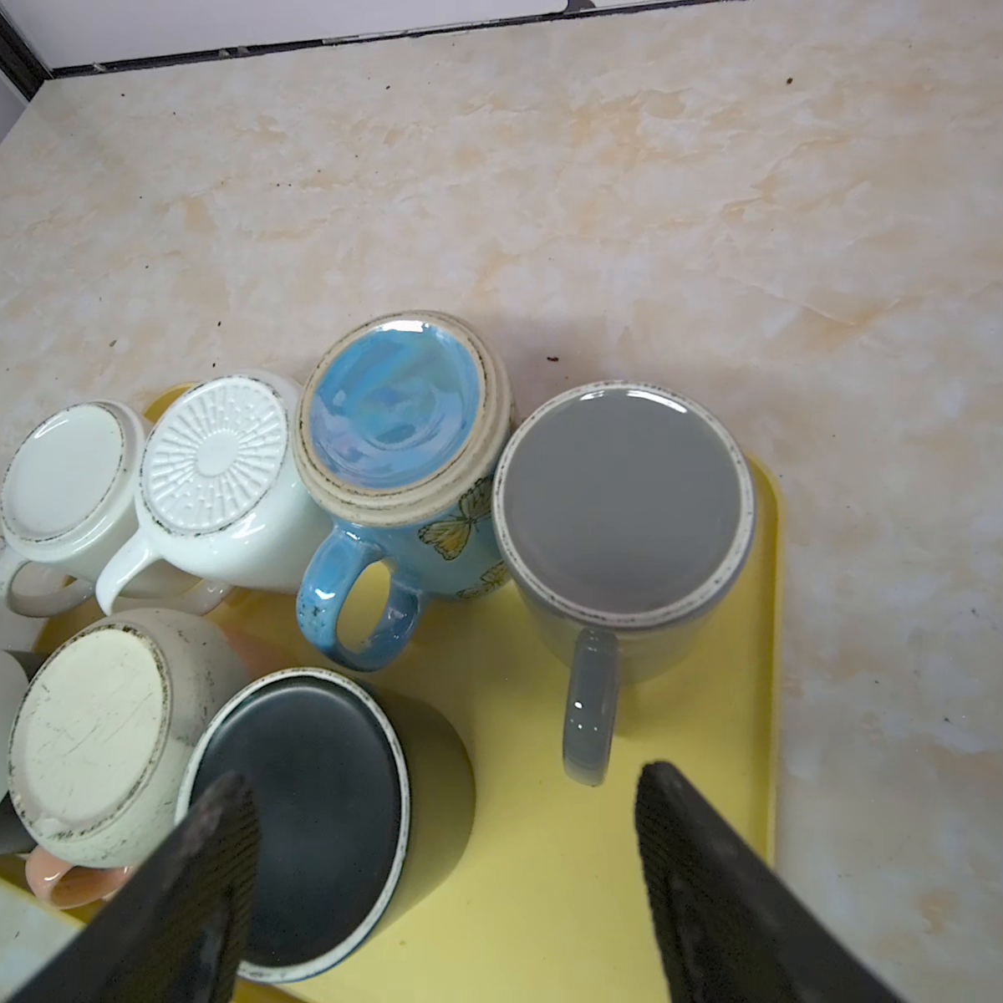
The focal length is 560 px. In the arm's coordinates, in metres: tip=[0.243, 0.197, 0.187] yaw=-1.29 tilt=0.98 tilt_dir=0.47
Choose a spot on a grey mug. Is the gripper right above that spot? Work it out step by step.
Grey mug: at (620, 496)
Going straight down, the gripper lands at: (545, 793)
Gap right in the picture ≈ 0.041 m
Gap up in the picture ≈ 0.074 m
Picture right, in the arm's axes = (cos(yaw), sin(yaw)) = (cos(-1.29), sin(-1.29)) = (0.277, -0.961)
Picture up, in the arm's axes = (-sin(yaw), cos(yaw)) = (0.961, 0.277)
Move = gap right × picture right + gap up × picture up = 0.041 × (0.277, -0.961) + 0.074 × (0.961, 0.277) = (0.082, -0.019) m
New position = tip + move = (0.243, 0.197) + (0.082, -0.019) = (0.325, 0.178) m
Length of the move = √(0.082² + (-0.019)²) = 0.084 m
Lined up (within 0.02 m)? 0.084 ≥ 0.02, so no
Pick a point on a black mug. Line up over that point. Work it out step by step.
Black mug: at (307, 807)
Going straight down, the gripper lands at: (545, 793)
Gap right in the picture ≈ -0.064 m
Gap up in the picture ≈ -0.003 m
Picture right, in the arm's axes = (cos(yaw), sin(yaw)) = (cos(-1.29), sin(-1.29)) = (0.277, -0.961)
Picture up, in the arm's axes = (-sin(yaw), cos(yaw)) = (0.961, 0.277)
Move = gap right × picture right + gap up × picture up = -0.064 × (0.277, -0.961) + (-0.003) × (0.961, 0.277) = (-0.021, 0.061) m
New position = tip + move = (0.243, 0.197) + (-0.021, 0.061) = (0.222, 0.258) m
Length of the move = √((-0.021)² + 0.061²) = 0.065 m
Already lined up (within 0.02 m)? 0.065 ≥ 0.02, so no
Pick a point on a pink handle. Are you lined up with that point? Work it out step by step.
Pink handle: at (70, 882)
Going straight down, the gripper lands at: (545, 793)
Gap right in the picture ≈ -0.193 m
Gap up in the picture ≈ -0.030 m
Picture right, in the arm's axes = (cos(yaw), sin(yaw)) = (cos(-1.29), sin(-1.29)) = (0.277, -0.961)
Picture up, in the arm's axes = (-sin(yaw), cos(yaw)) = (0.961, 0.277)
Move = gap right × picture right + gap up × picture up = -0.193 × (0.277, -0.961) + (-0.030) × (0.961, 0.277) = (-0.082, 0.177) m
New position = tip + move = (0.243, 0.197) + (-0.082, 0.177) = (0.161, 0.374) m
Length of the move = √((-0.082)² + 0.177²) = 0.195 m
Lined up (within 0.02 m)? 0.195 ≥ 0.02, so no
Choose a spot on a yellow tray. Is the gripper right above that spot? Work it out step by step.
Yellow tray: at (582, 887)
Going straight down, the gripper lands at: (545, 793)
Gap right in the picture ≈ 0.012 m
Gap up in the picture ≈ -0.031 m
Picture right, in the arm's axes = (cos(yaw), sin(yaw)) = (cos(-1.29), sin(-1.29)) = (0.277, -0.961)
Picture up, in the arm's axes = (-sin(yaw), cos(yaw)) = (0.961, 0.277)
Move = gap right × picture right + gap up × picture up = 0.012 × (0.277, -0.961) + (-0.031) × (0.961, 0.277) = (-0.026, -0.020) m
New position = tip + move = (0.243, 0.197) + (-0.026, -0.020) = (0.217, 0.177) m
Length of the move = √((-0.026)² + (-0.020)²) = 0.033 m
Lined up (within 0.02 m)? 0.033 ≥ 0.02, so no
